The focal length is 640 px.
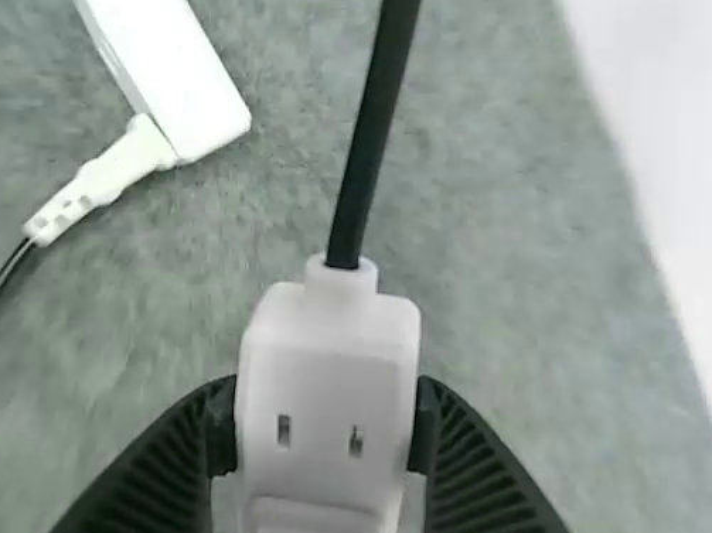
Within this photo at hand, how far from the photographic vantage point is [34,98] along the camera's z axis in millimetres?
166

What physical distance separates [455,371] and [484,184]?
0.076 metres

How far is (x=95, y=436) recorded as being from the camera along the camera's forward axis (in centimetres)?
17.6

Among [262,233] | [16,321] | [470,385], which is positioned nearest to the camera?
[16,321]

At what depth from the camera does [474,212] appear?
25.9 cm

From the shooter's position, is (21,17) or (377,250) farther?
(377,250)

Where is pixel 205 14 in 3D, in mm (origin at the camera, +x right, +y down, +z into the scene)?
(-45, -75, 193)

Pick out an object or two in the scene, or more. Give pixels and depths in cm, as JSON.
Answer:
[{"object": "boxy white plastic two-slot socket", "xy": [327, 358], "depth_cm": 11.8}]

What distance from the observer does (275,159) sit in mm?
208

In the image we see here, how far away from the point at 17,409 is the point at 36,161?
0.212ft

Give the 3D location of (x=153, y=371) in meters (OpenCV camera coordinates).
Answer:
(-0.059, 0.031, 0.185)

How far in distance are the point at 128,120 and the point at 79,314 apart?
0.055 m

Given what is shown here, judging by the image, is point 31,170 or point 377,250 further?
point 377,250

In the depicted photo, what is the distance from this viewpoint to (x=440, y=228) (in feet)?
0.817

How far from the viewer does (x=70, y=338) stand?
0.171m

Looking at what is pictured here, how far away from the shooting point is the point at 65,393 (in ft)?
0.560

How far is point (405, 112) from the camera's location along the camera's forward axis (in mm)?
238
